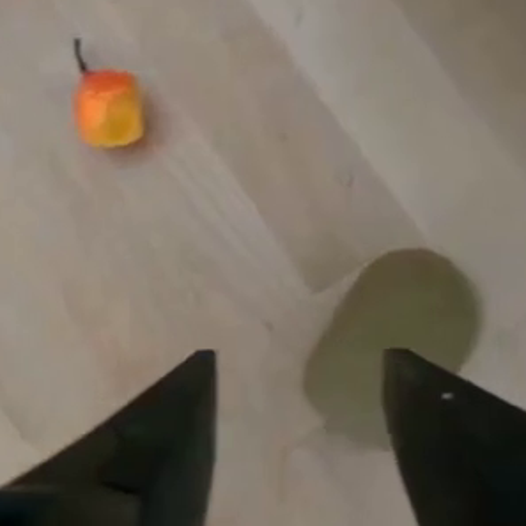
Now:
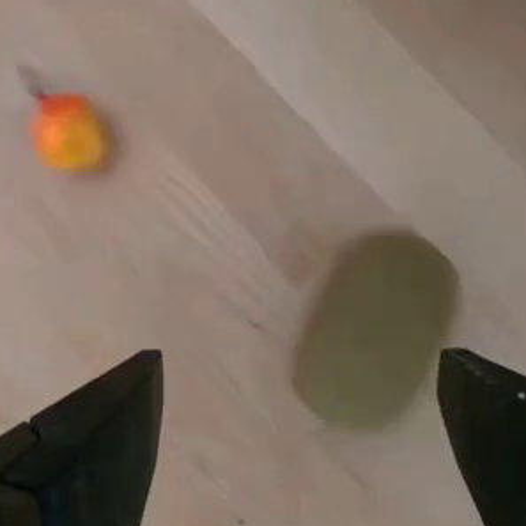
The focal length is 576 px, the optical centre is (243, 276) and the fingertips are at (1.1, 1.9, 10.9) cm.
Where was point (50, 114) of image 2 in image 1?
[95, 89]
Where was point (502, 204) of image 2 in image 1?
out of view
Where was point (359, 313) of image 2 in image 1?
[377, 327]
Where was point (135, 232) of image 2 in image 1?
[159, 219]
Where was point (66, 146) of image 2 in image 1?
[108, 124]
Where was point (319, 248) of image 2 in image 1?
[344, 258]
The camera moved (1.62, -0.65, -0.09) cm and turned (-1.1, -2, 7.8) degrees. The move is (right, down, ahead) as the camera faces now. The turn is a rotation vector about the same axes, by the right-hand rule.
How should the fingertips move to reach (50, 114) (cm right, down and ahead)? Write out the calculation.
Same point in image 1: (95, 89)
Lens distortion: small
Corrected for the turn = (95, 89) rotated by (1.1, 2, -7.8) degrees = (91, 99)
Disparity in x = 91 - 50 = 41 px
Pixels from centre = 91 - 243 = -152 px
Depth = (focal length × move right - pixels from centre × move ahead) / disparity = (576 × 1.62 - (-152) × (-0.09)) / 41 = (933.12 - 13.68) / 41 = 919.44 / 41 = 22.4 cm
Right of the camera = (x - centre x) × depth / focal length = (50 - 243) × 22.4 / 576 = -7.5 cm
Down from the camera = (y - centre y) × depth / focal length = (114 - 276) × 22.4 / 576 = -6.3 cm
From the fingertips = (right, down, depth) - fingertips = (-7.5, -6.3, 22.4) - (1.1, 1.9, 10.9) = (-8.6, -8.2, 11.5) cm
Between the fingers? no
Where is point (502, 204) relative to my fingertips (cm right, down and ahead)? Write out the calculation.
Same point in image 1: out of view, so can't triangulate
Estimated depth ≈ 21.7 cm
Right of the camera = (x - centre x) × depth / focal length = (502 - 243) × 21.7 / 576 = 9.8 cm
Down from the camera = (y - centre y) × depth / focal length = (204 - 276) × 21.7 / 576 = -2.7 cm
From the fingertips = (right, down, depth) - fingertips = (9.8, -2.7, 21.7) - (1.1, 1.9, 10.9) = (8.7, -4.6, 10.8) cm
Between the fingers? no
